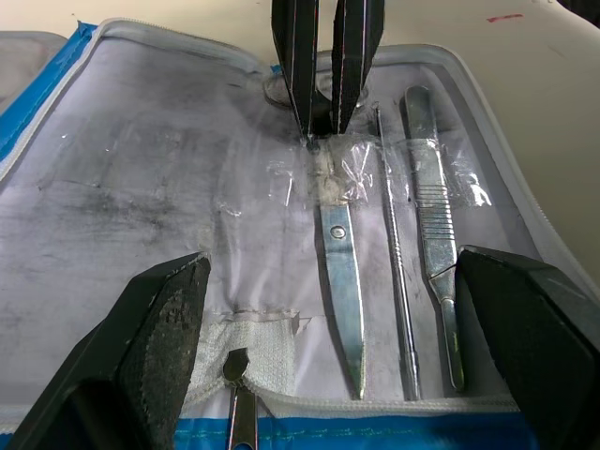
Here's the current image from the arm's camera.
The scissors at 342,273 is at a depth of 10 cm.
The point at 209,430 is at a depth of 8 cm.
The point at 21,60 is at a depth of 17 cm.
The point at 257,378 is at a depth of 8 cm.
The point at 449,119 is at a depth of 14 cm.
